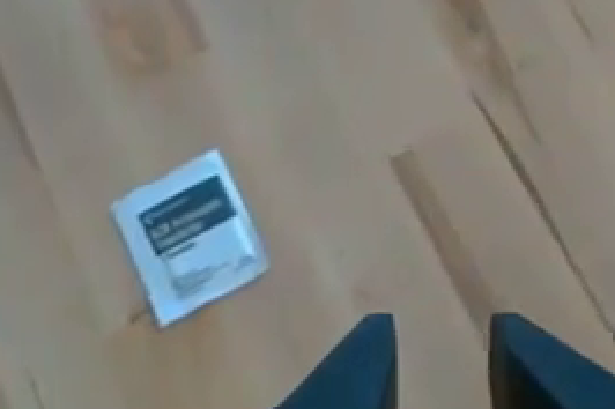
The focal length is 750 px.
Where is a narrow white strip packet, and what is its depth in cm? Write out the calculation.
Position in the image: (188, 229)
Edge pixels: (160, 179), (219, 297)
Size in pixels = √((219 − 160)² + (297 − 179)²) = 132 px
Physical size ≈ 5.5 cm
Distance from the camera = focal length × physical size ÷ size in pixels = 750 × 5.5 ÷ 132 = 31.2 cm
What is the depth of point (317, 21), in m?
0.322
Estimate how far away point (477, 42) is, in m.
0.315
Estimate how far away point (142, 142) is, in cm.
31.4
